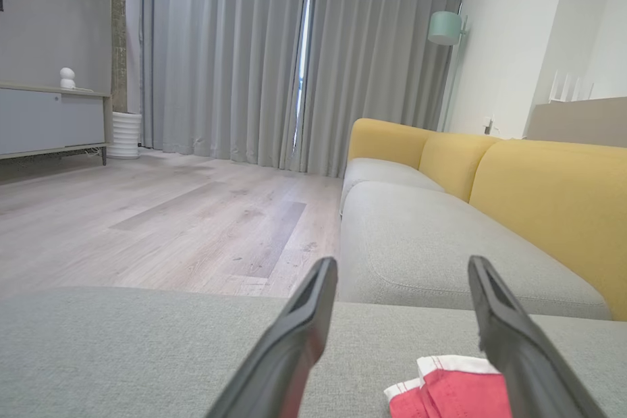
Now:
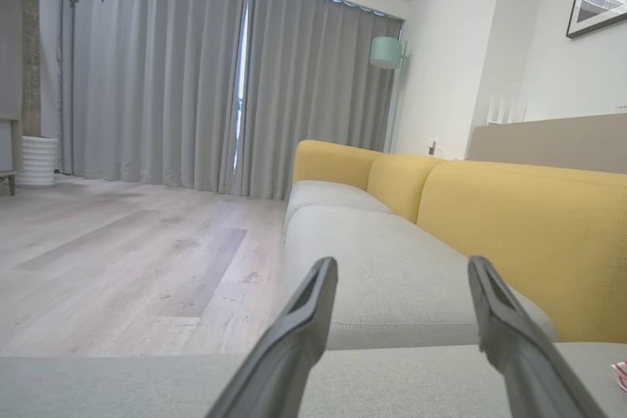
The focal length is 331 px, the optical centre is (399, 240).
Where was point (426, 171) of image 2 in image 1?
[481, 151]
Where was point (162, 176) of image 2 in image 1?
[229, 151]
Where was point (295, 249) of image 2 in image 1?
[354, 220]
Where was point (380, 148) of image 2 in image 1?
[434, 126]
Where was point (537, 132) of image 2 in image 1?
[604, 110]
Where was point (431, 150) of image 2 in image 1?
[487, 129]
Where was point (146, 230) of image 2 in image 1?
[218, 200]
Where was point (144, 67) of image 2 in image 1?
[215, 47]
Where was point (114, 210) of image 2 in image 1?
[190, 181]
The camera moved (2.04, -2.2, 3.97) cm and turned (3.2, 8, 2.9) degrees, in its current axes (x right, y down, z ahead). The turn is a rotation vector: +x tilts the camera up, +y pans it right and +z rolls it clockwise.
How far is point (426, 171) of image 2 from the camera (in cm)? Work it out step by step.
Same point in image 1: (481, 151)
Lens distortion: small
Without the rotation = (481, 151) rotated by (-3.2, -8, -2.9) degrees = (429, 170)
Disparity in x = 429 - 426 = 3 px, too small to triangulate
Depth: about 169.5 cm
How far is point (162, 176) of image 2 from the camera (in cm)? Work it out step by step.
Same point in image 1: (229, 151)
Lens distortion: small
Without the rotation = (229, 151) rotated by (-3.2, -8, -2.9) degrees = (164, 174)
Disparity in x = 164 - 162 = 2 px, too small to triangulate
Depth: about 307.8 cm
